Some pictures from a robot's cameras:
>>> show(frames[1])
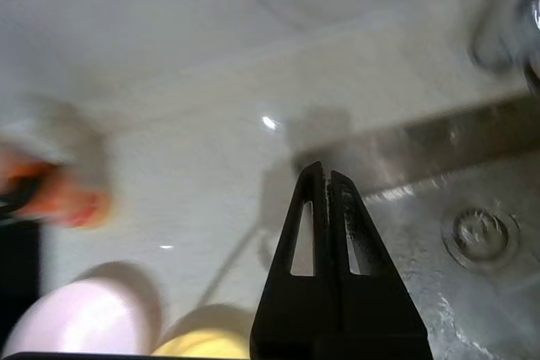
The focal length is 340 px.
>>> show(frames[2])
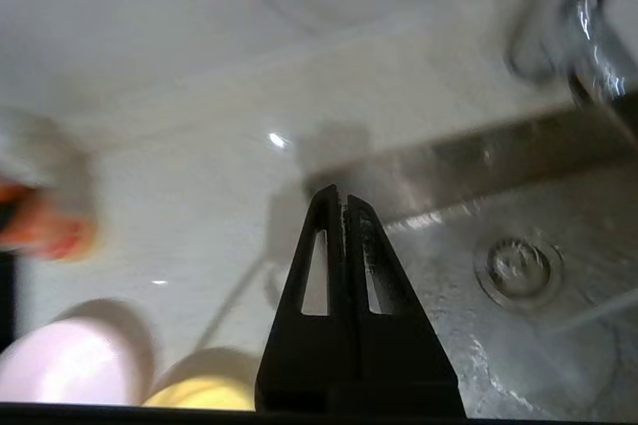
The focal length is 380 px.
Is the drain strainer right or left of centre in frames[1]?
right
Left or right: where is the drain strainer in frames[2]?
right
